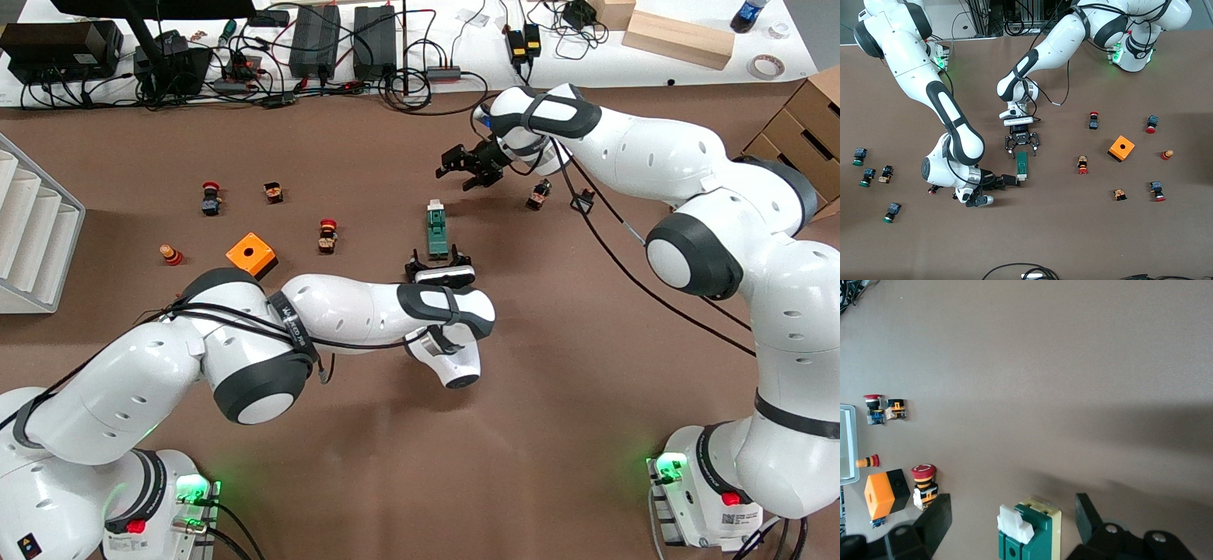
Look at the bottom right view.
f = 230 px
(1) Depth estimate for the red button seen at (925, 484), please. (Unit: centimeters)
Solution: 39.2 centimeters
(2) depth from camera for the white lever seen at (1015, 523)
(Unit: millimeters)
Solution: 196 millimeters
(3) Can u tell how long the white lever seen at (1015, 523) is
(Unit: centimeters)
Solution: 3.8 centimeters
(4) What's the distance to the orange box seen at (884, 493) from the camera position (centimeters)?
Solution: 47.0 centimeters
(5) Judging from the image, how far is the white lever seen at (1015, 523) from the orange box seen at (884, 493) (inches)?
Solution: 16.0 inches
